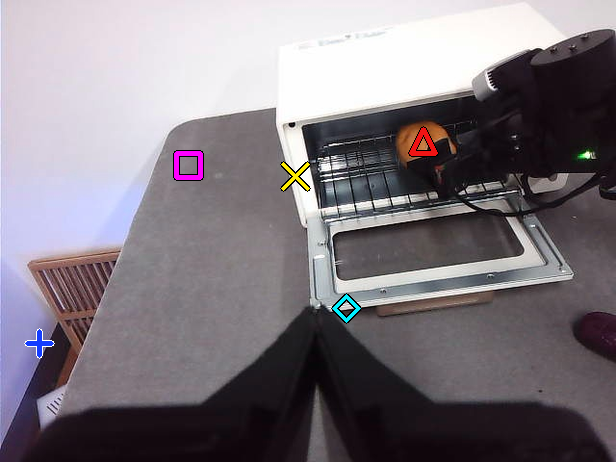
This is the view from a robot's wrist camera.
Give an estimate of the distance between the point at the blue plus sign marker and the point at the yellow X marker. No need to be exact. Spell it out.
One hundred twenty-nine centimetres

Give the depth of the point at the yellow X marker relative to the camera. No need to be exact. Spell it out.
Fifty-six centimetres

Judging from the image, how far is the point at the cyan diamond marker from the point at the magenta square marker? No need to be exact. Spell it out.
Forty-eight centimetres

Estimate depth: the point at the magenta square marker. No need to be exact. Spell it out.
Eighty-three centimetres

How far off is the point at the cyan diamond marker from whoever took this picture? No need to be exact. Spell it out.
Forty-nine centimetres

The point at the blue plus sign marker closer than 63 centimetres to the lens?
Nope

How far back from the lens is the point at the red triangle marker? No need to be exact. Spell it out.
Fifty-four centimetres

